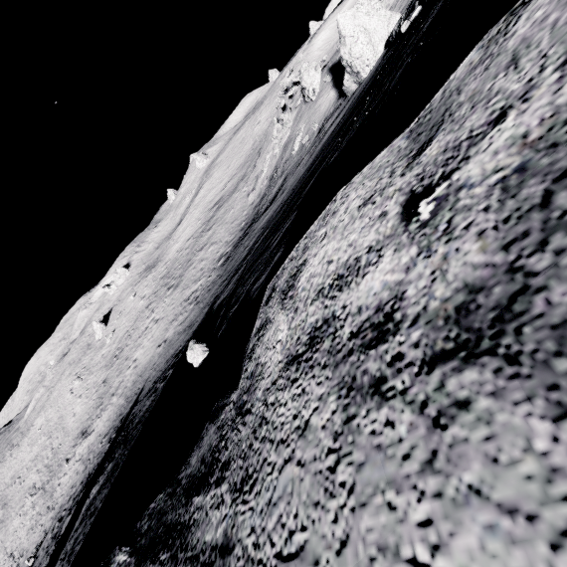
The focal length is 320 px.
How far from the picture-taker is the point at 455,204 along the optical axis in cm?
127

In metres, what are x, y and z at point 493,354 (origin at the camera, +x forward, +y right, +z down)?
(0.84, 0.55, 0.19)

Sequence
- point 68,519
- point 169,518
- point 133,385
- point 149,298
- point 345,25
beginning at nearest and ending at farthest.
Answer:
point 169,518
point 345,25
point 68,519
point 133,385
point 149,298

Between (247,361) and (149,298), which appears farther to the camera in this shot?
(149,298)

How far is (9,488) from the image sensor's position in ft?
143

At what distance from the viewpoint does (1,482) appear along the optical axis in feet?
155

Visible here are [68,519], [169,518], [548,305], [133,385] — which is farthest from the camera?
[133,385]

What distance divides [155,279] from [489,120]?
49820mm

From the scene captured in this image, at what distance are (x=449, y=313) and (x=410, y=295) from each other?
0.20 meters

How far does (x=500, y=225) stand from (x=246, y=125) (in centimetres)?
6022

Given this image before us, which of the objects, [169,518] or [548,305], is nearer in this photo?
[548,305]

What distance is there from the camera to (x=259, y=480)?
1.43 m

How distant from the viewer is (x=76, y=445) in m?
35.1

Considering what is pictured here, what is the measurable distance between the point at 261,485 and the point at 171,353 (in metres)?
20.9

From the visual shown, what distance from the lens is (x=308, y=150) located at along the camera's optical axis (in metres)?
20.7

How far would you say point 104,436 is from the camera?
24.3 metres

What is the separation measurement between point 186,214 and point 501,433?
5825 centimetres

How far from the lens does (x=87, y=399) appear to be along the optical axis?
41.8 metres

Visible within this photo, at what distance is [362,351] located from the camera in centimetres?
129

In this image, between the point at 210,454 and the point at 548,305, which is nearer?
the point at 548,305

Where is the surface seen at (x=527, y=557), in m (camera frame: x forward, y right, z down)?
(0.58, 0.45, 0.51)

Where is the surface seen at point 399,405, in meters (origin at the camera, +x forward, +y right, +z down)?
(0.99, 0.36, 0.38)

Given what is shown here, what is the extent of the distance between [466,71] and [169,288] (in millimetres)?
38685
